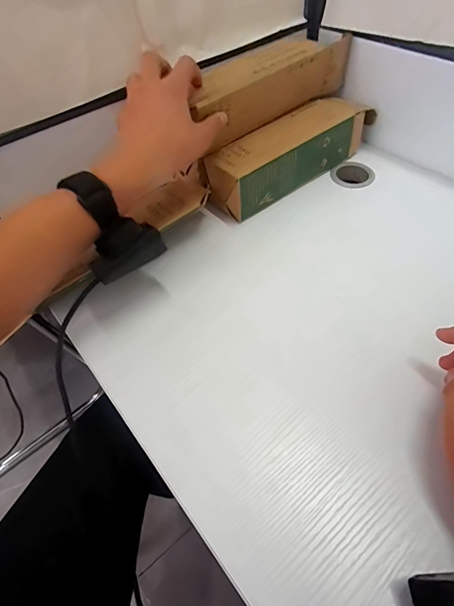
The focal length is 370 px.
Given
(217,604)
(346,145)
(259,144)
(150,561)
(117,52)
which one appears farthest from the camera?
(150,561)

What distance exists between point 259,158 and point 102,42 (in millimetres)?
199

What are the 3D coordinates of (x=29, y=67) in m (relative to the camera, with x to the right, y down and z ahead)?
(-0.182, -0.217, 0.340)

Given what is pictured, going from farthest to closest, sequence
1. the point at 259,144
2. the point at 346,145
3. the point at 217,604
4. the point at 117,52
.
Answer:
the point at 217,604 → the point at 346,145 → the point at 259,144 → the point at 117,52

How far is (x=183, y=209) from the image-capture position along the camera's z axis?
412 mm

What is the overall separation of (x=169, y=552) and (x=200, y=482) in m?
0.673

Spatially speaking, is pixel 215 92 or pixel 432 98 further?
pixel 432 98

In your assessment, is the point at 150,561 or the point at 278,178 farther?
the point at 150,561

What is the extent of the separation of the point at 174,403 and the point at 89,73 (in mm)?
358

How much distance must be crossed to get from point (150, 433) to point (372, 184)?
441 millimetres

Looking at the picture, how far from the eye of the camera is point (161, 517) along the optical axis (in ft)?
3.136

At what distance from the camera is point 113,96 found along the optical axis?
0.407 m

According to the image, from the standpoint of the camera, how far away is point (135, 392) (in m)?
0.401

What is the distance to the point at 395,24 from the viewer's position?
0.537 metres

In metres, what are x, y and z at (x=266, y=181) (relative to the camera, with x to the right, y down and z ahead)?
(0.048, -0.148, 0.449)

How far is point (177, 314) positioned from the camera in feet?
1.368

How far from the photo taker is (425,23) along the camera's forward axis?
1.757 feet

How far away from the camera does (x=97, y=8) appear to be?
346 millimetres

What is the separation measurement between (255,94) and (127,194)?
0.221m

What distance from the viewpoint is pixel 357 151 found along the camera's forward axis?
1.792 feet

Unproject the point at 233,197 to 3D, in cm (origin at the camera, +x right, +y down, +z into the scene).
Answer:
(0.7, -12.5, 43.4)

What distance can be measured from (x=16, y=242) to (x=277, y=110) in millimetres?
371
